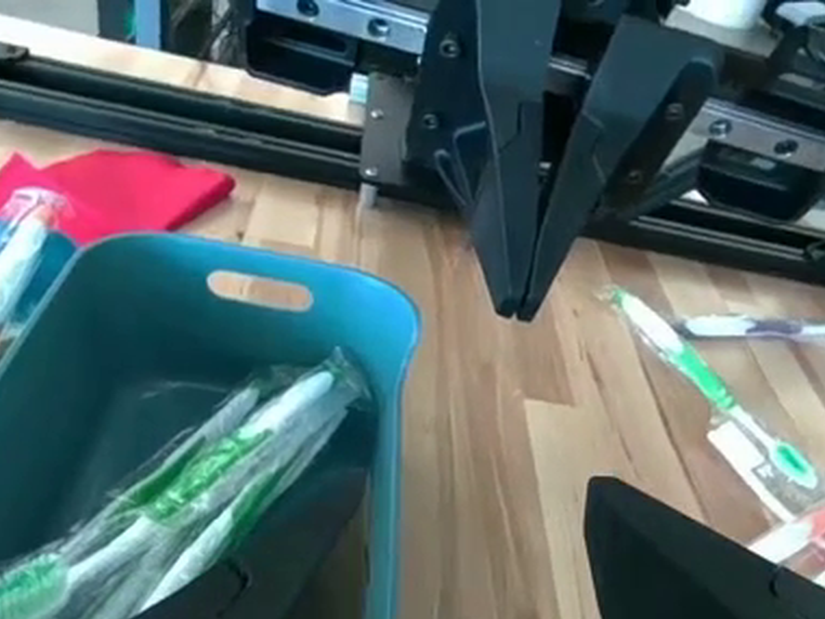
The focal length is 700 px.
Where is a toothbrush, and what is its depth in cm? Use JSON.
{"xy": [787, 457], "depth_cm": 41.4}
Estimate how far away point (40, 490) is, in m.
0.26
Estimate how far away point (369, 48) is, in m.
0.20
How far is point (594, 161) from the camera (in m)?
0.17
